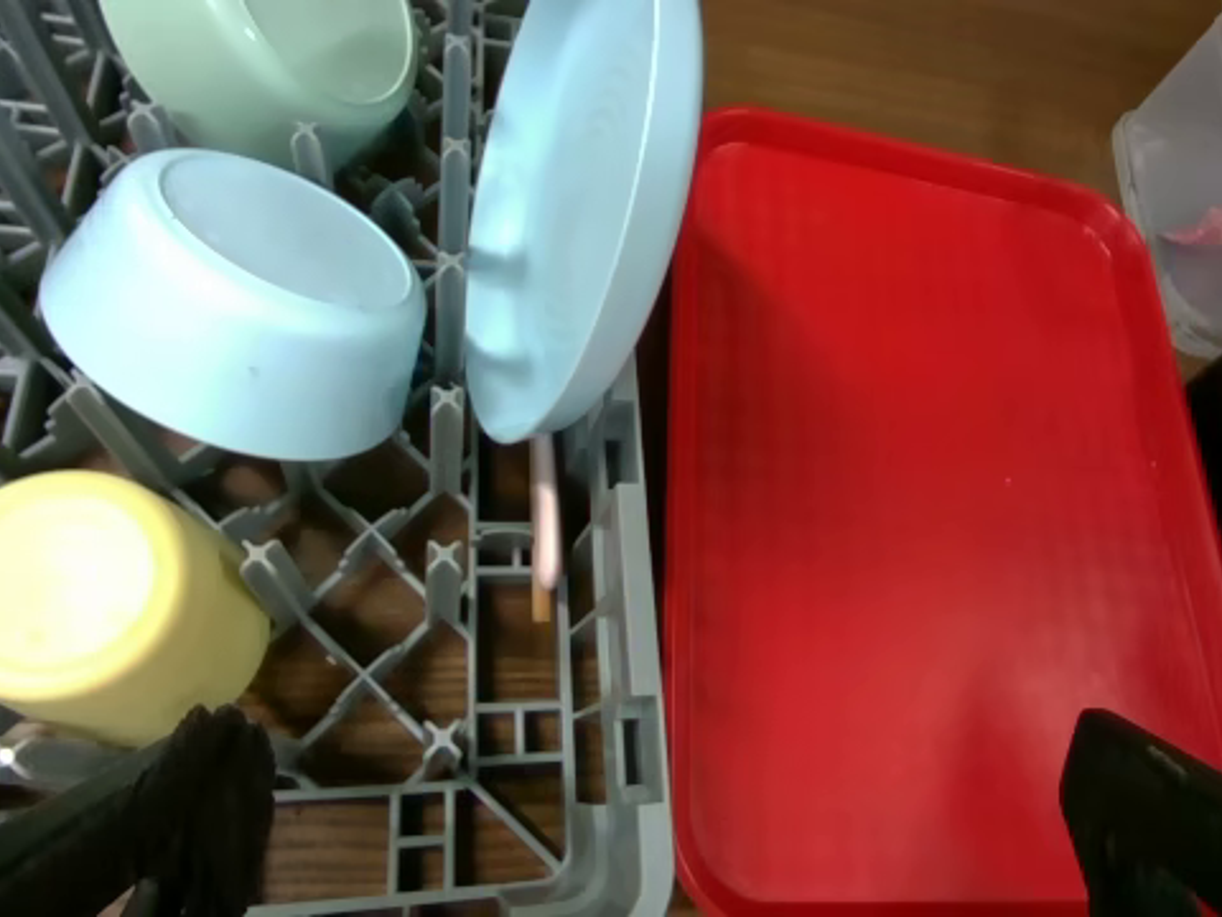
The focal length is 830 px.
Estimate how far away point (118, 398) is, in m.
0.235
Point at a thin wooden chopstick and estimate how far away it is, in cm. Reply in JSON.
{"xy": [540, 520], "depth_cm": 31.2}
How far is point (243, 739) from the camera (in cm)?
9.0
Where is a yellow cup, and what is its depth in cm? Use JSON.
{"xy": [82, 592], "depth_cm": 19.8}
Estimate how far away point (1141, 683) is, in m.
0.400
